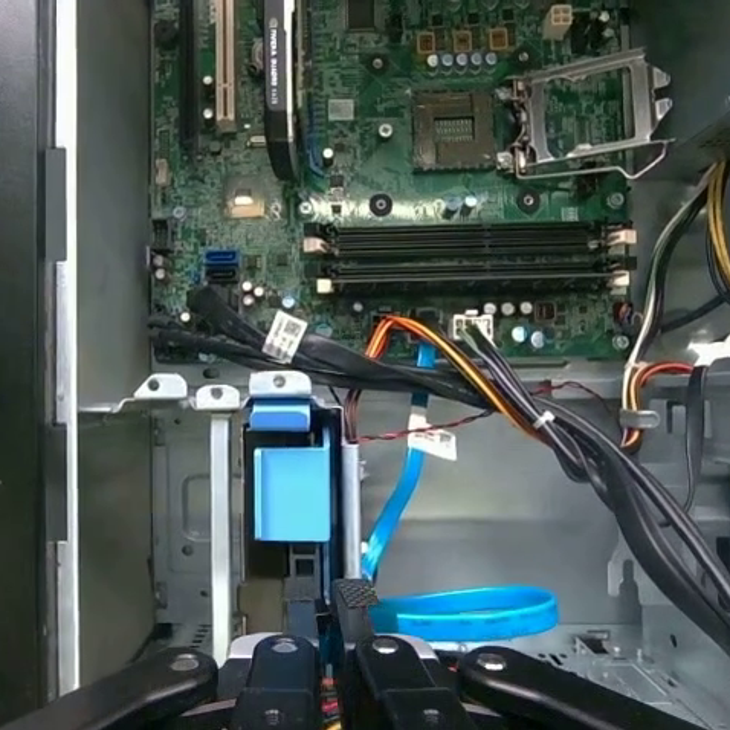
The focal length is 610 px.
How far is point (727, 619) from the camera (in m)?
0.190
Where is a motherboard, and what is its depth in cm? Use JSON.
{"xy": [347, 176], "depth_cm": 31.4}
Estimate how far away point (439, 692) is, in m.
0.093
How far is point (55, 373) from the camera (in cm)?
16.4
